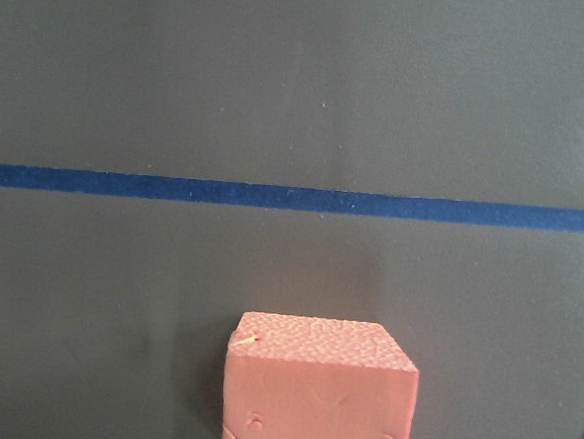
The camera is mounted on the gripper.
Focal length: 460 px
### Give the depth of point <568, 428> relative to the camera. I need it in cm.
19.9 cm

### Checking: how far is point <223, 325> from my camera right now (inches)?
7.8 in

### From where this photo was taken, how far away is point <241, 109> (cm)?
19.6 cm

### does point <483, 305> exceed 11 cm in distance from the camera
yep

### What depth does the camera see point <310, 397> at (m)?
0.137 m

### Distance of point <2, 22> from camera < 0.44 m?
yep

